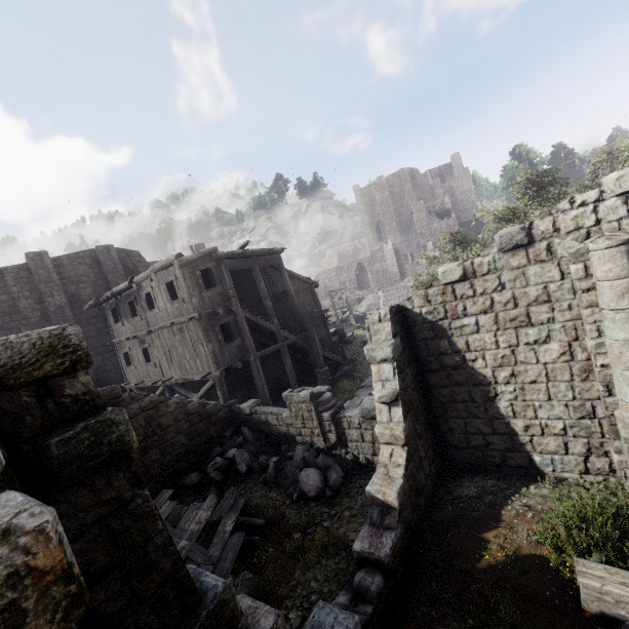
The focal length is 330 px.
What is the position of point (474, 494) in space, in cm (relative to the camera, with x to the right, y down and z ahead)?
(417, 467, 849)

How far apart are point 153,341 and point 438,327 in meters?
15.3

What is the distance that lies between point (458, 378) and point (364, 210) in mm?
60033

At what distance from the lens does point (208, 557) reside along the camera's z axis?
8.36 m

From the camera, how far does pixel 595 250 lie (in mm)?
6421

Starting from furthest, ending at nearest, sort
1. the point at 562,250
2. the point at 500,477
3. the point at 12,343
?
the point at 500,477
the point at 562,250
the point at 12,343

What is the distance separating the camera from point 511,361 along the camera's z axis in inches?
320

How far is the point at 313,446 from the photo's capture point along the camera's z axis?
39.7ft

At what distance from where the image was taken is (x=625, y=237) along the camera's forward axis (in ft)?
20.1

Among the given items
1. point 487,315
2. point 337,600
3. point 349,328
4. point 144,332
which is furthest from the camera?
point 349,328

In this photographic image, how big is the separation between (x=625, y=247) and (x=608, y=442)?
14.7 feet

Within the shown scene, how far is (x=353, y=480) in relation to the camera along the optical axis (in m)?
10.7

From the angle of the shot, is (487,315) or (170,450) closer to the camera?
(487,315)

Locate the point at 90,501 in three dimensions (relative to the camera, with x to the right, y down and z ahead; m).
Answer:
(-2.04, 1.71, 3.03)

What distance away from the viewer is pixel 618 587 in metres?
5.04

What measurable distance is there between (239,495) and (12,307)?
22.6 metres

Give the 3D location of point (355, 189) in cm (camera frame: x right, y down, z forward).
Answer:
(809, -2456, 6429)

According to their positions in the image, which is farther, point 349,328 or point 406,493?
point 349,328

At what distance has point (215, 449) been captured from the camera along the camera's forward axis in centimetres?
1344

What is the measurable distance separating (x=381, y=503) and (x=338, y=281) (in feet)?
138

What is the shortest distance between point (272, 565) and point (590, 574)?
6391 mm

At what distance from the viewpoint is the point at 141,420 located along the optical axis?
12092 millimetres

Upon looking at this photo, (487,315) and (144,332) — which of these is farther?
(144,332)
